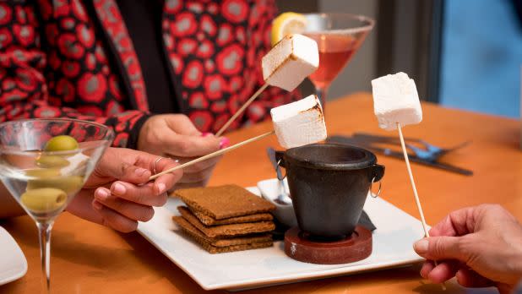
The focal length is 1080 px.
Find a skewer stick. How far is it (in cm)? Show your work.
Pixel: (414, 188)
Edge pixels: (397, 122), (444, 290)
Apparent size = sqrt((444 - 397)^2 + (290 - 122)^2) = 174 px
True size ≈ 16.9 cm
Depth = focal length * true size / apparent size = 1080 * 16.9 / 174 = 104.9 cm
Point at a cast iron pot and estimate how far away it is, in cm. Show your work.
Pixel: (329, 187)
Edge pixels: (324, 240), (334, 144)
Apparent size = sqrt((334 - 324)^2 + (240 - 144)^2) = 97 px
True size ≈ 9.6 cm
Depth = focal length * true size / apparent size = 1080 * 9.6 / 97 = 106.9 cm
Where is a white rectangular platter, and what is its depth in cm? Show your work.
Pixel: (274, 256)
Edge pixels: (140, 233), (421, 236)
Apparent size = sqrt((421 - 140)^2 + (236 - 233)^2) = 281 px
True size ≈ 28.4 cm
Depth = focal length * true size / apparent size = 1080 * 28.4 / 281 = 109.2 cm
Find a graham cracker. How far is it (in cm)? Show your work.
Pixel: (224, 201)
Edge pixels: (174, 193), (274, 207)
Apparent size = sqrt((274 - 174)^2 + (207 - 193)^2) = 101 px
True size ≈ 10.8 cm
Depth = focal length * true size / apparent size = 1080 * 10.8 / 101 = 115.5 cm
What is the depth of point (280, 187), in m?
1.240
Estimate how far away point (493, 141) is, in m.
1.601
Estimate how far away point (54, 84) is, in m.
1.647
